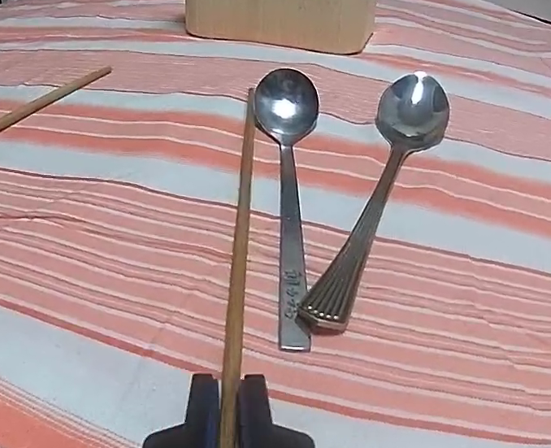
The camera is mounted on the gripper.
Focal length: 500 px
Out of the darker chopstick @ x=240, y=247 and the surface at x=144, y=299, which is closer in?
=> the surface at x=144, y=299
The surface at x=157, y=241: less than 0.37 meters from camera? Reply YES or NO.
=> YES
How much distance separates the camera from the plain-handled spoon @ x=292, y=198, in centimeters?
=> 20.8 centimeters
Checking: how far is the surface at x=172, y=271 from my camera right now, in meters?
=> 0.166 meters
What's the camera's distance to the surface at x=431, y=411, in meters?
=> 0.126 meters
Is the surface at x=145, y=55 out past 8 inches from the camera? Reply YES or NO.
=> YES
